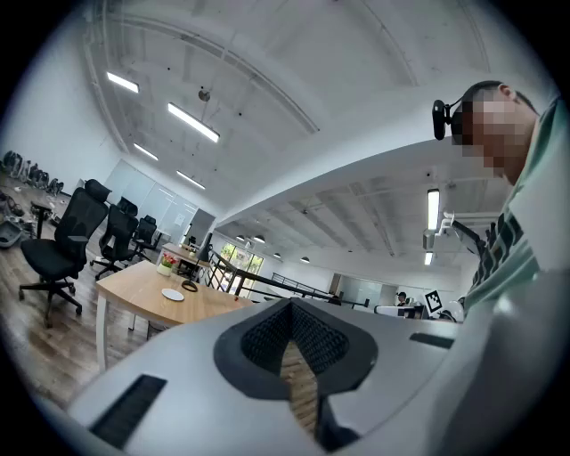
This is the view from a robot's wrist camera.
### Would the point at (x=383, y=257) be more than 3 meters from the camera in this shot? Answer yes or no.
Yes.

### Would the point at (x=361, y=175) be more than 2.4 meters from the camera in this shot? Answer yes or no.
No.

### Would the point at (x=165, y=207) be more than 3 meters from the camera in this shot? Answer yes or no.
Yes.

### Would the point at (x=233, y=132) be more than 7 meters from the camera in this shot? Answer yes or no.
No.

